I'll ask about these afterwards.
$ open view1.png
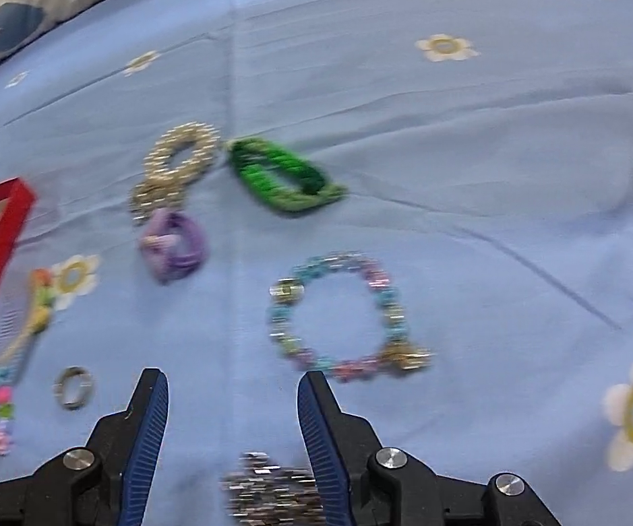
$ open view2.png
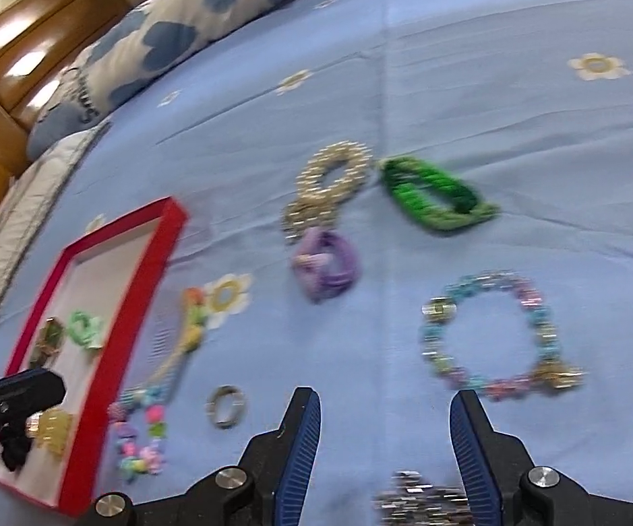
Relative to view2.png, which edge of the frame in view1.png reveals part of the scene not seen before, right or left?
right
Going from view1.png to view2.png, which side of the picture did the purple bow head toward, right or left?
right
